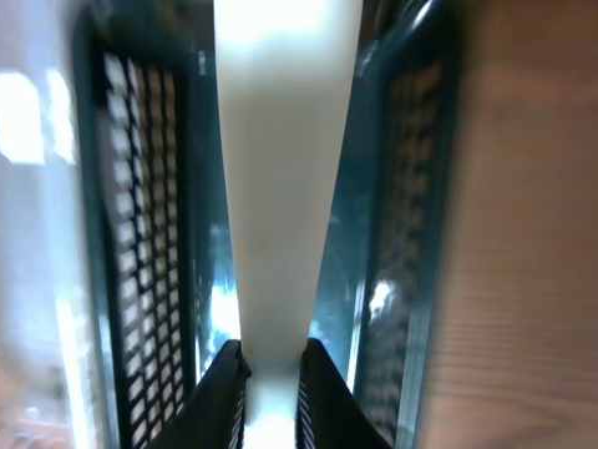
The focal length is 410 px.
Compare the depth of the point at (173, 391) and the point at (273, 222). Which is farther?
Looks like the point at (173, 391).
Compare the depth of the point at (203, 162) and the point at (123, 240). Which is farther?
Looks like the point at (203, 162).
Compare the depth of the point at (148, 213) and the point at (533, 409). Which is farther?
Looks like the point at (533, 409).
distance from camera to the point at (56, 126), in millimeters?
The point at (56, 126) sits about 220 millimetres away.
Distance, the point at (273, 222) to the point at (123, 240), in millimeters?
Around 106 millimetres, point to point.
